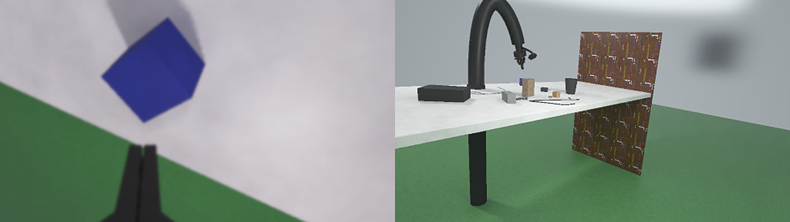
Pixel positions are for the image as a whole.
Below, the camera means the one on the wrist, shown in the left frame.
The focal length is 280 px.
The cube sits 6 cm from the gripper's fingertips.
